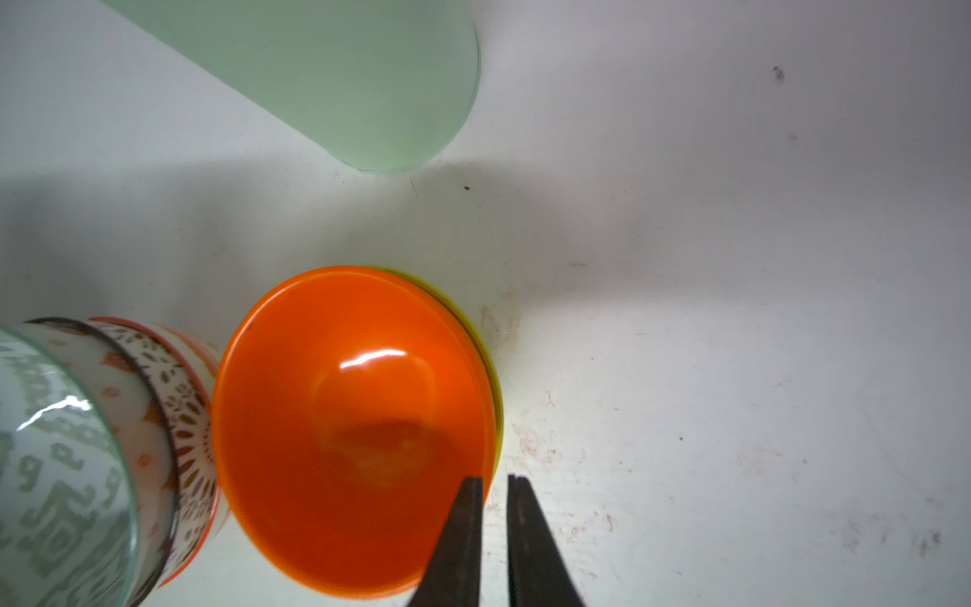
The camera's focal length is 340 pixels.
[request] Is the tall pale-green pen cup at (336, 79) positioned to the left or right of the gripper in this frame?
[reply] left
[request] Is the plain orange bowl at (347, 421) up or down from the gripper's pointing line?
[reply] down
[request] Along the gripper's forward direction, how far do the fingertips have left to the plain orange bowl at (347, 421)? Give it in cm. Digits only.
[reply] 4.9
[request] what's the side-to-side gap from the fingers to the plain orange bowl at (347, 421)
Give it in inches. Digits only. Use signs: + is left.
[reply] +2.5
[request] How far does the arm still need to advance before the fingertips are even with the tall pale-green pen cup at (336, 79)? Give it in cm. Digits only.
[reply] 6.9
